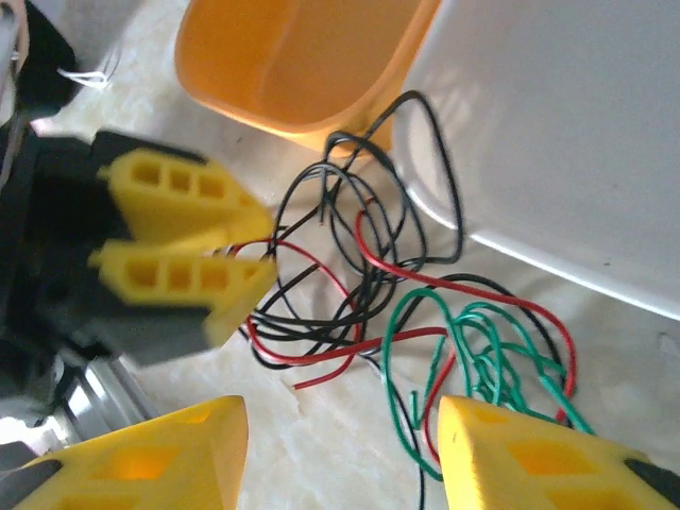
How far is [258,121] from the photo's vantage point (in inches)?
8.26

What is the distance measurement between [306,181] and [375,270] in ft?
0.264

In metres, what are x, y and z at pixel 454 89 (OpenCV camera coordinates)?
(0.054, -0.080, 0.197)

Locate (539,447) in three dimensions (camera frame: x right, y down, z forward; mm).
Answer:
(34, 32, 71)

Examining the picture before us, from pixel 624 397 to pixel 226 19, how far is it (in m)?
0.304

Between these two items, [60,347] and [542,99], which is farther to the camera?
[542,99]

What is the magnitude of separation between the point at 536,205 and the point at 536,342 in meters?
0.065

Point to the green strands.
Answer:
[478, 362]

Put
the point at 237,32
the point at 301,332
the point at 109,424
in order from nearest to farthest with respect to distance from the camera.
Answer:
the point at 301,332 → the point at 237,32 → the point at 109,424

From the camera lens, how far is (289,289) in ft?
0.860

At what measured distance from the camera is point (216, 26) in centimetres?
26.6

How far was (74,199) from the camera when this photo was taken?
142mm

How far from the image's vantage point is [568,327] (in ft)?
0.615

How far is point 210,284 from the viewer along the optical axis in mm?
145

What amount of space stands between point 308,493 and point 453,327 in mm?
126

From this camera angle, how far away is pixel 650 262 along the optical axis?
6.91 inches

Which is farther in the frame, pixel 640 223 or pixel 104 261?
pixel 640 223

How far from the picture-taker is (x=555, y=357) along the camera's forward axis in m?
0.186
